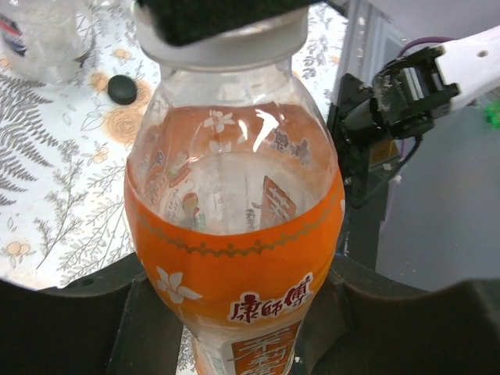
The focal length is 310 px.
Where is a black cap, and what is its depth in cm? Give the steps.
Pixel: (122, 89)
Endpoints: (108, 90), (137, 90)
Size in pixels = 137 - 108 = 29 px
Physical size ≈ 2.9 cm
Distance = focal length * physical size / size in pixels = 310 * 2.9 / 29 = 31.0 cm
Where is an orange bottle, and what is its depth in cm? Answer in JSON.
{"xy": [235, 187], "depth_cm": 6.4}
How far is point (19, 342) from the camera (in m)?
0.039
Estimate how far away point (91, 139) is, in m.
0.305
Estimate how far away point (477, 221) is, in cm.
54.0
